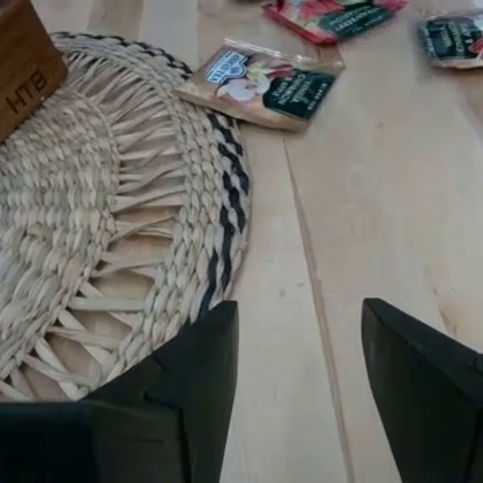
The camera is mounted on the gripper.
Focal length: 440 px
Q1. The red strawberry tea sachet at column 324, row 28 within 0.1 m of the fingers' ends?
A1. no

